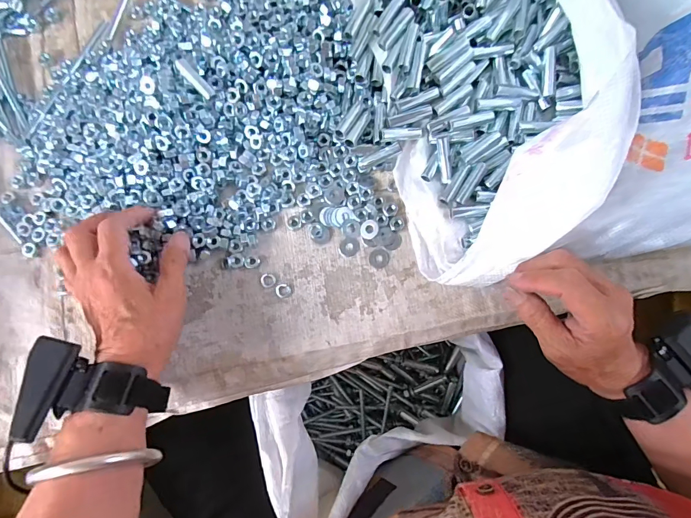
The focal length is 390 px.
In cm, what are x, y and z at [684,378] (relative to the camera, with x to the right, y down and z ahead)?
(27.4, 9.7, 29.2)

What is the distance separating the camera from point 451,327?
36.1cm

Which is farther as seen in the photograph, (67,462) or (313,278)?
(313,278)

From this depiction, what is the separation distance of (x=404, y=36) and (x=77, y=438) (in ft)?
1.364

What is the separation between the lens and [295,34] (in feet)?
1.271

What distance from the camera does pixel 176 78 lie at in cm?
38.8

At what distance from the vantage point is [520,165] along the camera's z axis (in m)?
0.307

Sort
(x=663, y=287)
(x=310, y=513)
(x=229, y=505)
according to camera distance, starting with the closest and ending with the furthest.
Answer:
(x=663, y=287), (x=310, y=513), (x=229, y=505)

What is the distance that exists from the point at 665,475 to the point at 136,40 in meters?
0.645

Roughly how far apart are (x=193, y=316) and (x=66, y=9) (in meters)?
0.368

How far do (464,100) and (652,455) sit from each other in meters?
0.350

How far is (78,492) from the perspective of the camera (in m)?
0.276

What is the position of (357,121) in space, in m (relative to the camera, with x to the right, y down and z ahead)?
(0.013, -0.133, 0.379)

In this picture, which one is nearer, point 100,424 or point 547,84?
point 100,424

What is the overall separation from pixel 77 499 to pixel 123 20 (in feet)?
1.485

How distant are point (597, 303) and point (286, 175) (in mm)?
290

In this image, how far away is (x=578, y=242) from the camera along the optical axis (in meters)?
0.304

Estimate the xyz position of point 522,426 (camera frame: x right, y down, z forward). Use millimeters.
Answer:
(190, 179, 403)

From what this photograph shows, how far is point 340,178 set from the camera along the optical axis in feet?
1.264

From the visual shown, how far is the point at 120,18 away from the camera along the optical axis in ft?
1.462

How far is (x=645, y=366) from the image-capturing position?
0.289 meters

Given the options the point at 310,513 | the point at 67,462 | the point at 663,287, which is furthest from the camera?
the point at 310,513

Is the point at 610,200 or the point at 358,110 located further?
the point at 358,110
